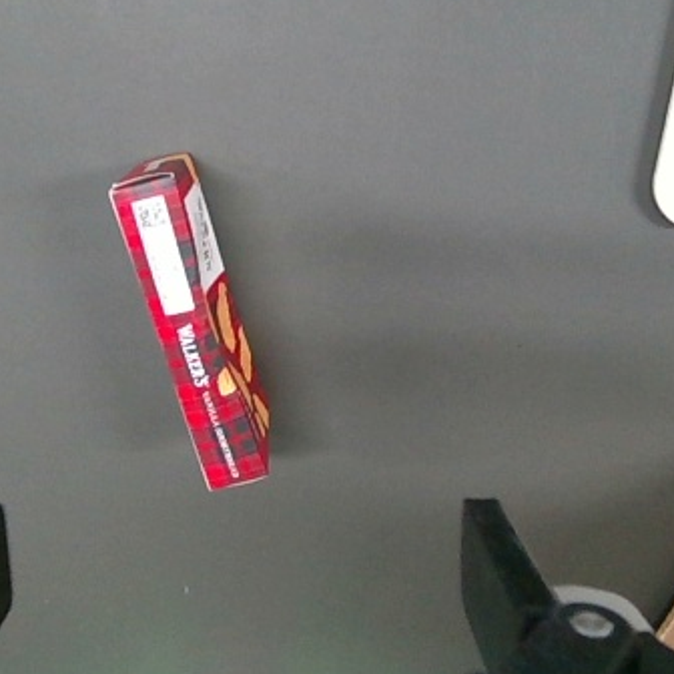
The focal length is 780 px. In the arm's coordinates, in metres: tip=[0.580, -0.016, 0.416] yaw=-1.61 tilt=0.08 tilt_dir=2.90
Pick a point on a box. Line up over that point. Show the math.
Box: pixel (197, 319)
Spot straight below the gripper: (275, 189)
Gap right in the picture ≈ -0.047 m
Gap up in the picture ≈ -0.066 m
Picture right, in the arm's axes = (cos(yaw), sin(yaw)) = (cos(-1.61), sin(-1.61)) = (-0.039, -0.999)
Picture up, in the arm's axes = (-sin(yaw), cos(yaw)) = (0.999, -0.039)
Move = gap right × picture right + gap up × picture up = -0.047 × (-0.039, -0.999) + (-0.066) × (0.999, -0.039) = (-0.064, 0.050) m
New position = tip + move = (0.580, -0.016) + (-0.064, 0.050) = (0.516, 0.034) m
Length of the move = √((-0.064)² + 0.050²) = 0.081 m
Lined up already (within 0.02 m)? 0.081 ≥ 0.02, so no
